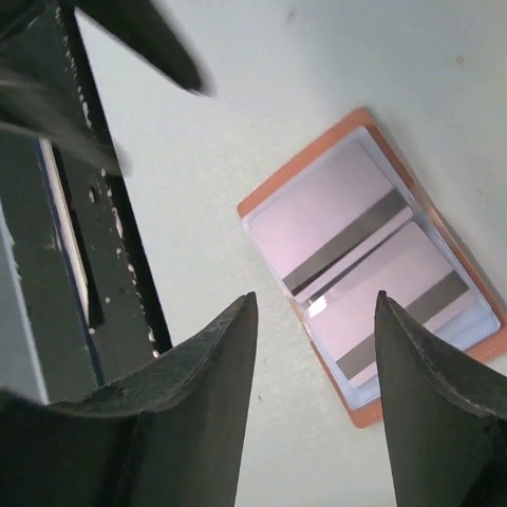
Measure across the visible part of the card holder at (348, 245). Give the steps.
True size ≈ 10.0 cm
Edges: (292, 307), (444, 223)
Size in pixels = √((444 − 292)² + (307 − 223)²) = 174 px
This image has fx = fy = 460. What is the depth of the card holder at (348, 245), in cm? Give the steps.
Depth = focal length × true size ÷ size in pixels = 460 × 10.0 ÷ 174 = 26.4 cm
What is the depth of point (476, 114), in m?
0.246
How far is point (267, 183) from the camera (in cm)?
28.7
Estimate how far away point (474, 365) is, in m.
0.089
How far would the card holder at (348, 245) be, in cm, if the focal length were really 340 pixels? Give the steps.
Depth = focal length × true size ÷ size in pixels = 340 × 10.0 ÷ 174 = 19.5 cm
